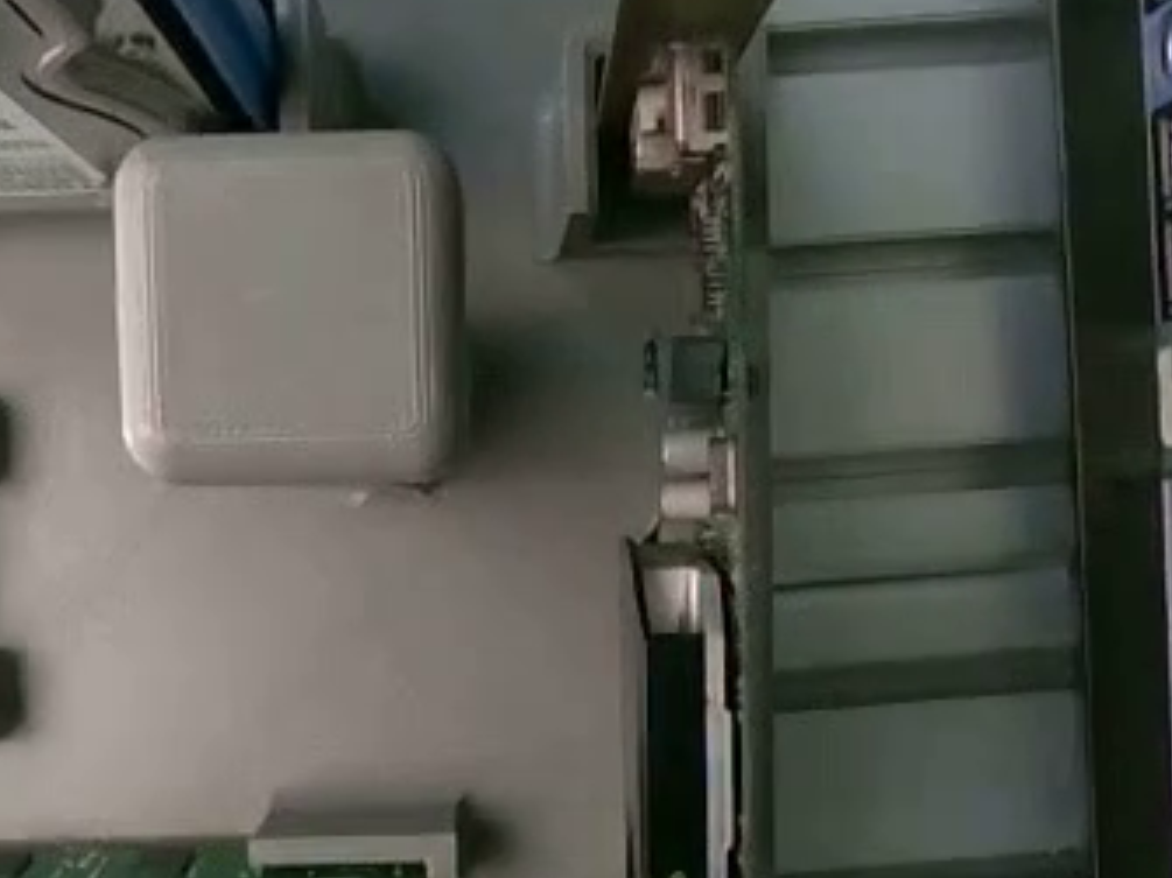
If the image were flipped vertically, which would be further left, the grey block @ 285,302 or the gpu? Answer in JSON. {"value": "the grey block"}
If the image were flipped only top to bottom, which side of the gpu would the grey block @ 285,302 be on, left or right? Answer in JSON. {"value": "left"}
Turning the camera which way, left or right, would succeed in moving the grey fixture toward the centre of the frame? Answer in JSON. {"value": "left"}
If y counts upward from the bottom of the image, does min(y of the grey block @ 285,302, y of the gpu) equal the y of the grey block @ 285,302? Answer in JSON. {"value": "no"}
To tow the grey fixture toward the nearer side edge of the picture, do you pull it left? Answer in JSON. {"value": "yes"}
